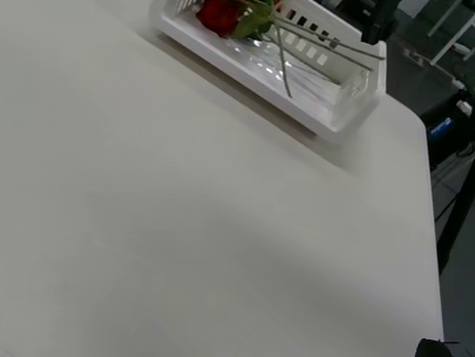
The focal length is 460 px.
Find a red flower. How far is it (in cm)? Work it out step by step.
Pixel: (222, 18)
Edges: (203, 3), (236, 23)
Size in pixels = sqrt((236 - 203)**2 + (23 - 3)**2) = 39 px
Physical size ~ 6.7 cm
Distance = focal length * physical size / size in pixels = 460 * 6.7 / 39 = 79.0 cm
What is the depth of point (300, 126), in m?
0.73
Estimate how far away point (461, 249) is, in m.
2.16
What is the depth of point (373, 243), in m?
0.59
